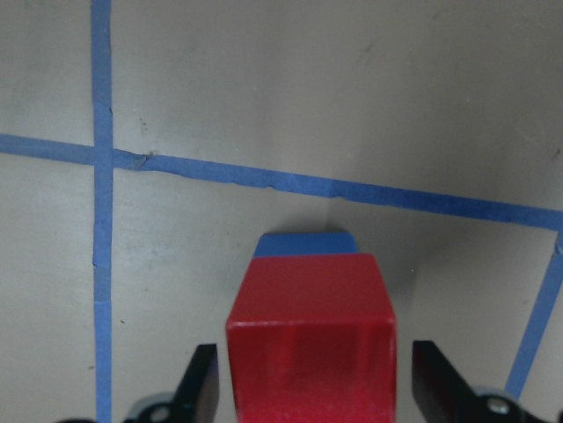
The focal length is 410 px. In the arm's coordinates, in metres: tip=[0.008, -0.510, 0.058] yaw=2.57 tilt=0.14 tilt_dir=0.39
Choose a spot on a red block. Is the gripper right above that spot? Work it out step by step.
Red block: at (311, 335)
Spot straight below the gripper: (313, 359)
Gap right in the image ≈ 0.000 m
Gap up in the image ≈ 0.031 m
Image right, in the arm's axes = (cos(yaw), sin(yaw)) = (cos(2.57), sin(2.57)) = (-0.841, 0.541)
Image up, in the arm's axes = (-sin(yaw), cos(yaw)) = (-0.541, -0.841)
Move = gap right × image right + gap up × image up = 0.000 × (-0.841, 0.541) + 0.031 × (-0.541, -0.841) = (-0.017, -0.026) m
New position = tip + move = (0.008, -0.510) + (-0.017, -0.026) = (-0.009, -0.536) m
Distance to move = √((-0.017)² + (-0.026)²) = 0.031 m
Lined up (within 0.02 m)? 0.031 ≥ 0.02, so no
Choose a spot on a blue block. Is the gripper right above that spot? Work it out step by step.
Blue block: at (323, 242)
Spot straight below the gripper: (313, 359)
Gap right in the image ≈ 0.005 m
Gap up in the image ≈ 0.033 m
Image right, in the arm's axes = (cos(yaw), sin(yaw)) = (cos(2.57), sin(2.57)) = (-0.841, 0.541)
Image up, in the arm's axes = (-sin(yaw), cos(yaw)) = (-0.541, -0.841)
Move = gap right × image right + gap up × image up = 0.005 × (-0.841, 0.541) + 0.033 × (-0.541, -0.841) = (-0.022, -0.025) m
New position = tip + move = (0.008, -0.510) + (-0.022, -0.025) = (-0.014, -0.535) m
Distance to move = √((-0.022)² + (-0.025)²) = 0.033 m
Lined up (within 0.02 m)? 0.033 ≥ 0.02, so no
